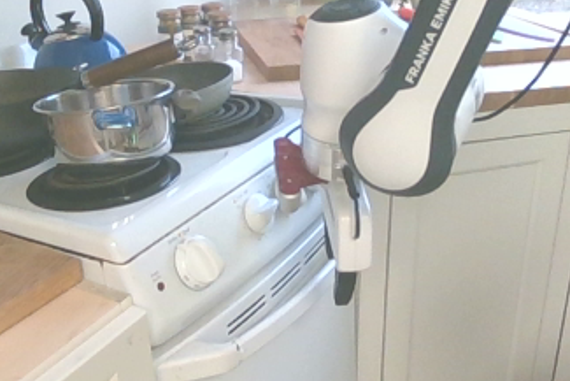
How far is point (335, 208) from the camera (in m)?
0.694
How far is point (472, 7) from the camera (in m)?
0.508
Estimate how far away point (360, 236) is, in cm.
69.6
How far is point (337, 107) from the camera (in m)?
0.676
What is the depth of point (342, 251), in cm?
70.5
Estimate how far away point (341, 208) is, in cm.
69.2
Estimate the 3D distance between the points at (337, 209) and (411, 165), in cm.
13.6
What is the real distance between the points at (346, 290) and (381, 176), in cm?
25.2
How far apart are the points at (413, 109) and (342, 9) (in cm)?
14.7
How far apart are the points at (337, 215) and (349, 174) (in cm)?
4.5
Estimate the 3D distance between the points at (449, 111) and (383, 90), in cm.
5.5
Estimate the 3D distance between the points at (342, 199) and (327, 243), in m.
0.190
